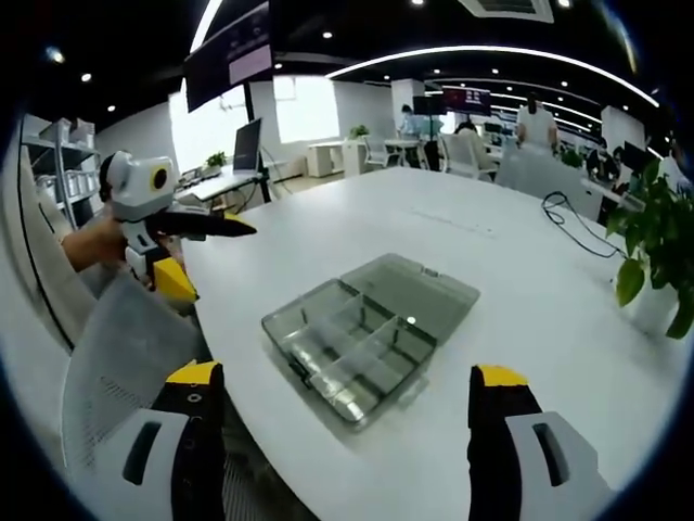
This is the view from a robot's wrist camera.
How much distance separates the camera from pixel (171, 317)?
25.1 cm.
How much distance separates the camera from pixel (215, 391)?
7.3 cm.
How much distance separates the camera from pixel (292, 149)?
466.3 cm.
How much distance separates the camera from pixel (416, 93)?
437.2 cm.
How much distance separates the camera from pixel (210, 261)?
47.8 cm.
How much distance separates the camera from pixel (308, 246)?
48.2 cm.
